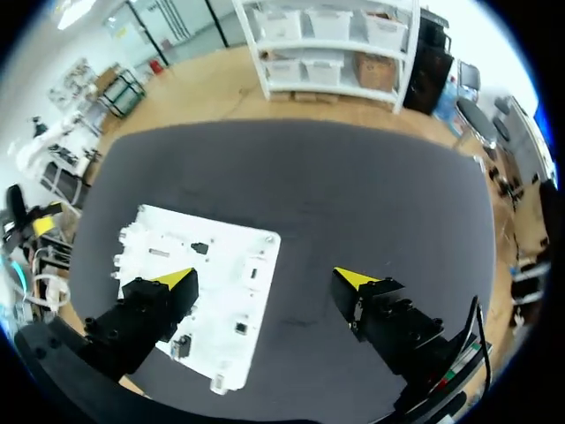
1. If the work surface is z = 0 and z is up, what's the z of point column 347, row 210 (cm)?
0.0
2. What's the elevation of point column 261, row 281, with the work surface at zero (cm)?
3.1
